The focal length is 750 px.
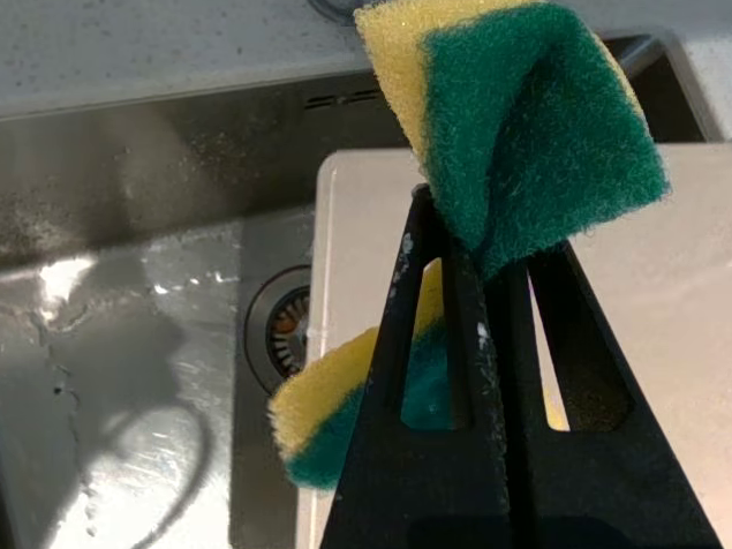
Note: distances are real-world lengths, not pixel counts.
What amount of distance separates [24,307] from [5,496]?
12.5 centimetres

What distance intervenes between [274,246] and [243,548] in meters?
0.230

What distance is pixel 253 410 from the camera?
1.909 feet

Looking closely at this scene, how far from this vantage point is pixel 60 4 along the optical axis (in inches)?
15.41

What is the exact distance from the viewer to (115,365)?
0.556 metres

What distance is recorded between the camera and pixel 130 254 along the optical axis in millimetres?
579

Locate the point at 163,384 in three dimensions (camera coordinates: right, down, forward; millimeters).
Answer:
(-148, 79, 563)

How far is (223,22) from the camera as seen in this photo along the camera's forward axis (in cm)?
42.5

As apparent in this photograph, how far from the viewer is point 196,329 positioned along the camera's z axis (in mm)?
585

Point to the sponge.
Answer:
[515, 118]

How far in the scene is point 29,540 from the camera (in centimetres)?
50.3

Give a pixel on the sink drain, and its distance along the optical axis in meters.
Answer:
(273, 329), 0.609 meters

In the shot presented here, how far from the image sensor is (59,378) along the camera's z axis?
0.539 meters

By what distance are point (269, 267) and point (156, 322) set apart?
9.9 cm

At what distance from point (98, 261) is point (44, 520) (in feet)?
0.589

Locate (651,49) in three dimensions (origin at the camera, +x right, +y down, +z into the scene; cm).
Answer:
(22.4, -17.7, 57.0)
